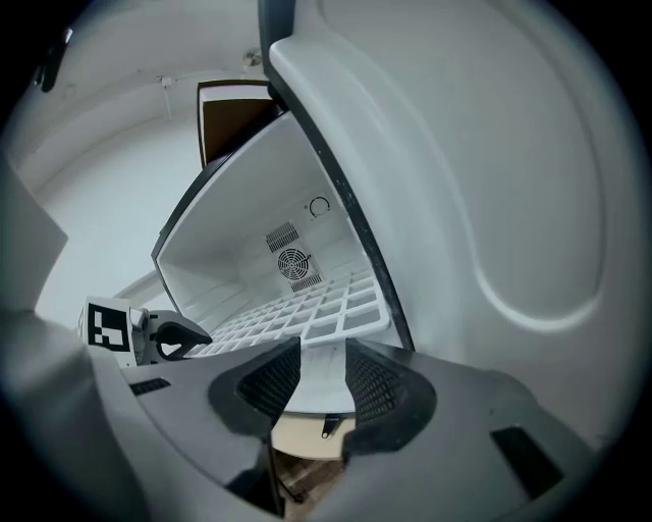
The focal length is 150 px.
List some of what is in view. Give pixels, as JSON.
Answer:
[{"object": "shelf", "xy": [306, 315]}]

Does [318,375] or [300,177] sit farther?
[318,375]

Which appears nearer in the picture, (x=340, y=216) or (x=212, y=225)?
(x=212, y=225)

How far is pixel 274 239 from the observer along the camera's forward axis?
0.382 m

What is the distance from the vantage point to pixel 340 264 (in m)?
0.361

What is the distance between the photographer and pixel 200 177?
153 mm

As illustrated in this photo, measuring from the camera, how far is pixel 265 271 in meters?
0.413

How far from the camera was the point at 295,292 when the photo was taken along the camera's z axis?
412mm

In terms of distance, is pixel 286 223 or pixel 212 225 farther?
pixel 286 223

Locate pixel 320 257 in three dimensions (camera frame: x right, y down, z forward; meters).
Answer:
(-0.008, -0.010, 0.368)

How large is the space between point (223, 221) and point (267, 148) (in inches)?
6.91

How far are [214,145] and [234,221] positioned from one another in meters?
0.176

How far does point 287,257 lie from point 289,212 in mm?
111

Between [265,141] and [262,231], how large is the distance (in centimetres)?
27.2

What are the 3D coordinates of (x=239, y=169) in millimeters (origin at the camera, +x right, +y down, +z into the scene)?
(-102, -112, 158)

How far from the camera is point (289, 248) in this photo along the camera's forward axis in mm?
378

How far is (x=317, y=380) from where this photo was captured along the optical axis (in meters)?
0.299

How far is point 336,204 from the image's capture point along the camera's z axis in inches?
12.82
